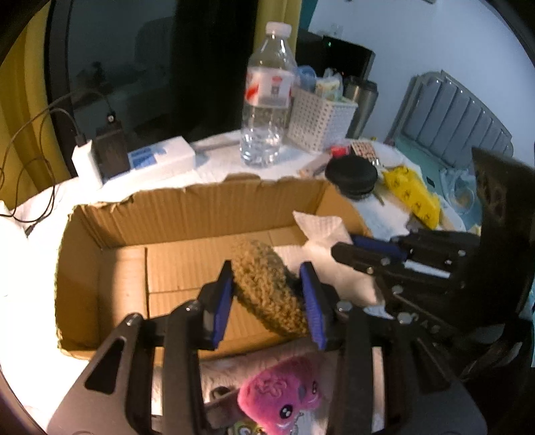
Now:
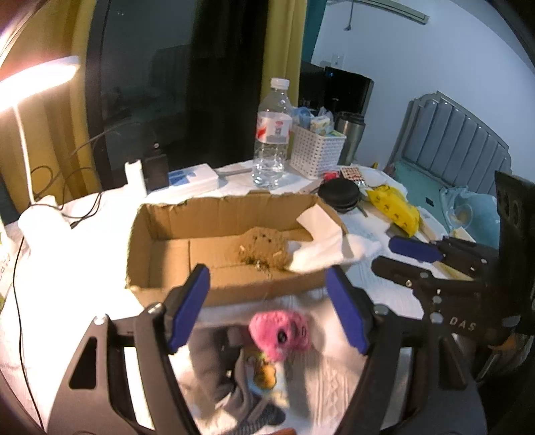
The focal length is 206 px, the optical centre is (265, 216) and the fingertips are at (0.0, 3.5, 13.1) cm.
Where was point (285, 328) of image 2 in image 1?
[290, 398]
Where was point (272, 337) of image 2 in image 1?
[272, 415]
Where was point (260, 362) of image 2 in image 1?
[257, 432]
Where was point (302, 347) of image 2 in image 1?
[311, 405]
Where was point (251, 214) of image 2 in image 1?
[231, 209]
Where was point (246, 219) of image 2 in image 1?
[225, 216]
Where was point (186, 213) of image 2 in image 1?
[135, 212]
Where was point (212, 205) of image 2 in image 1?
[170, 199]
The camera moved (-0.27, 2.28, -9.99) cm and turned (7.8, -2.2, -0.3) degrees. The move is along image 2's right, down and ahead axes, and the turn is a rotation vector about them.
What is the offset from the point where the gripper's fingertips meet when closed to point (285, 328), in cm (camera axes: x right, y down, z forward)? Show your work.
Same point in image 1: (290, 398)
Lens distortion: too large to triangulate
Depth by eye ≈ 17.1 cm
Right of the camera ≈ 1.9 cm
Down from the camera ≈ 10.4 cm
Offset = (right, down, depth) - fingertips = (1.9, 10.4, 17.1) - (0.0, 3.5, 13.1) = (1.9, 6.9, 4.0) cm
Between the fingers? no
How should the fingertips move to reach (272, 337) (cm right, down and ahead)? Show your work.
Same point in image 1: (272, 415)
Lens distortion: too large to triangulate
Depth by eye ≈ 16.0 cm
Right of the camera ≈ 0.6 cm
Down from the camera ≈ 10.8 cm
Offset = (right, down, depth) - fingertips = (0.6, 10.8, 16.0) - (0.0, 3.5, 13.1) = (0.6, 7.3, 2.9) cm
Between the fingers? no
